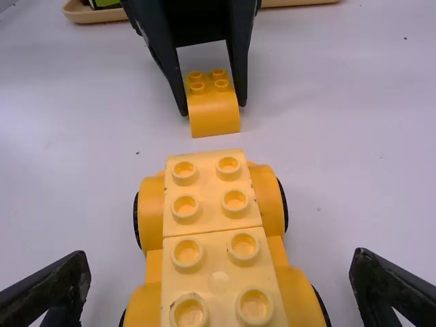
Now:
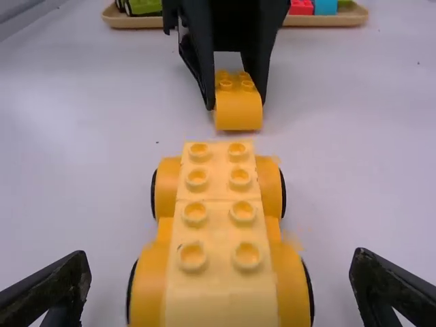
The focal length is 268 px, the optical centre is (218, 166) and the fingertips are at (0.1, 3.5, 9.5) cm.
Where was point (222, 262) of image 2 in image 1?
[226, 317]
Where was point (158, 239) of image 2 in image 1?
[147, 281]
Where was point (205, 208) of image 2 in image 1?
[198, 245]
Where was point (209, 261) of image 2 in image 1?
[210, 319]
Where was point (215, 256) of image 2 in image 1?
[217, 311]
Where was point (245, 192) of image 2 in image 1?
[243, 218]
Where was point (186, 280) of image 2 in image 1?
out of view
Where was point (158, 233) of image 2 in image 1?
[146, 273]
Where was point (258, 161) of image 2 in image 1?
[252, 173]
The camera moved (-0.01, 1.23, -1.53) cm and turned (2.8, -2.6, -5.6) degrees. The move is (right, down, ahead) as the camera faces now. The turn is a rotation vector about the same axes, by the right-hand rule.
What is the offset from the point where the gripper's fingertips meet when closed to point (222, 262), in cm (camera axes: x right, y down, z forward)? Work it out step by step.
In image 1: (226, 317)
Lens distortion: small
With the camera's turn undone = (226, 317) rotated by (-2.8, 2.6, 5.6) degrees = (223, 336)
Disparity in y = 336 - 262 = 74 px
Pixels from centre = 336 - 166 = 170 px
Depth = (focal length · move down - pixels from centre · move ahead) / disparity = (268 · 1.23 - 170 · (-1.53)) / 74 = (329.64 - (-260.1)) / 74 = 589.74 / 74 = 8.0 cm
Right of the camera = (x - centre x) · depth / focal length = (222 - 218) · 8.0 / 268 = 0.1 cm
Down from the camera = (y - centre y) · depth / focal length = (262 - 166) · 8.0 / 268 = 2.9 cm
Offset = (right, down, depth) - fingertips = (0.1, 2.9, 8.0) - (0.1, 3.5, 9.5) = (0.0, -0.6, -1.5) cm
Would the fingertips close on that exact spot? maybe
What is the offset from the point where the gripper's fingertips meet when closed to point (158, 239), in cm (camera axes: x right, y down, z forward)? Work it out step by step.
In image 1: (147, 281)
Lens distortion: small
With the camera's turn undone = (147, 281) rotated by (-2.8, 2.6, 5.6) degrees = (147, 288)
Disparity in y = 288 - 239 = 49 px
Pixels from centre = 288 - 166 = 122 px
Depth = (focal length · move down - pixels from centre · move ahead) / disparity = (268 · 1.23 - 122 · (-1.53)) / 49 = (329.64 - (-186.66)) / 49 = 516.3 / 49 = 10.5 cm
Right of the camera = (x - centre x) · depth / focal length = (158 - 218) · 10.5 / 268 = -2.4 cm
Down from the camera = (y - centre y) · depth / focal length = (239 - 166) · 10.5 / 268 = 2.9 cm
Offset = (right, down, depth) - fingertips = (-2.4, 2.9, 10.5) - (0.1, 3.5, 9.5) = (-2.5, -0.6, 1.0) cm
Would the fingertips close on that exact spot? maybe
